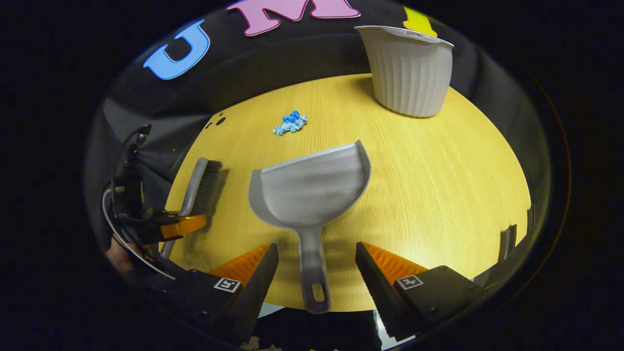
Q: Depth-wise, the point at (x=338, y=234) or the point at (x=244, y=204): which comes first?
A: Should be the point at (x=338, y=234).
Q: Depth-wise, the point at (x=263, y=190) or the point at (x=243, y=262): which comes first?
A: Should be the point at (x=243, y=262).
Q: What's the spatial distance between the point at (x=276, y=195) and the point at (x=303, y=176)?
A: 57 millimetres or so.
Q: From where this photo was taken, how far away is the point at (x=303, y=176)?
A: 250 millimetres, roughly.
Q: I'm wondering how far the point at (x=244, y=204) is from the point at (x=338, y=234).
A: About 177 millimetres, straight-line.
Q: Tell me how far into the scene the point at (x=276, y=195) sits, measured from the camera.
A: I'd say 245 millimetres.
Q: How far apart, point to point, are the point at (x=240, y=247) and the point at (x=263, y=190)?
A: The distance is about 122 millimetres.
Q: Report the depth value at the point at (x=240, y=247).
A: The depth is 221 millimetres.
